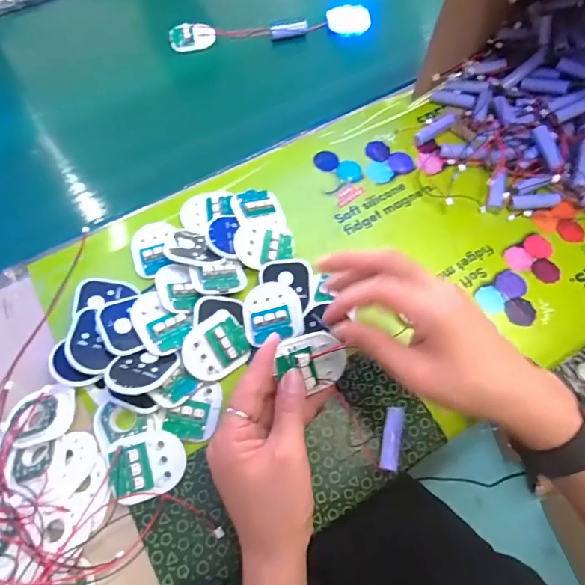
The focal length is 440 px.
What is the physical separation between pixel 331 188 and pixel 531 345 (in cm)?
24.9

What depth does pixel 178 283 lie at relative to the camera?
1.281ft

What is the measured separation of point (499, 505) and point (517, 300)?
72.7 centimetres

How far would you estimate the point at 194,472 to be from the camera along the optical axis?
1.163 ft

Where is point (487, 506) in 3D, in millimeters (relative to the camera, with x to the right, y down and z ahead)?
(423, 464, 953)

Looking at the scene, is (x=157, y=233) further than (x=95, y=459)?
Yes

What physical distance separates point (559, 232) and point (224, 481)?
411 millimetres

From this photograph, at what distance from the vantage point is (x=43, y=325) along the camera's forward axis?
1.319ft

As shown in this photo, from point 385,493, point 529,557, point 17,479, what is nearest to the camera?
point 17,479

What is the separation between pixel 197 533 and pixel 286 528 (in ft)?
0.303

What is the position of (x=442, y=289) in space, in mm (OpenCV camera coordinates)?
(98, -2, 288)

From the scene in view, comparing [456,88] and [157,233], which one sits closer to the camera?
[157,233]

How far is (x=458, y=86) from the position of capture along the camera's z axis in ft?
1.711

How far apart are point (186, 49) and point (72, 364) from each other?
45.1 centimetres

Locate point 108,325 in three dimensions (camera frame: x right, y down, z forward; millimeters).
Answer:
(-155, 28, 369)

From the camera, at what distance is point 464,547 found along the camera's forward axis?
443 millimetres

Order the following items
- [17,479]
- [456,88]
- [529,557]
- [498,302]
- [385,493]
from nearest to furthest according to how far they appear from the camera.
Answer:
[17,479] < [498,302] < [385,493] < [456,88] < [529,557]

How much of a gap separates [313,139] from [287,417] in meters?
0.331

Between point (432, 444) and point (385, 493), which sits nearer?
point (432, 444)

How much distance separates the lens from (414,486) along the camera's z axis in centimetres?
47.3

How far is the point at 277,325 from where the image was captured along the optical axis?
38.0cm

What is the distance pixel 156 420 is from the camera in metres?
0.365

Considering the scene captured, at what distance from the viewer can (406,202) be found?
46.9 centimetres
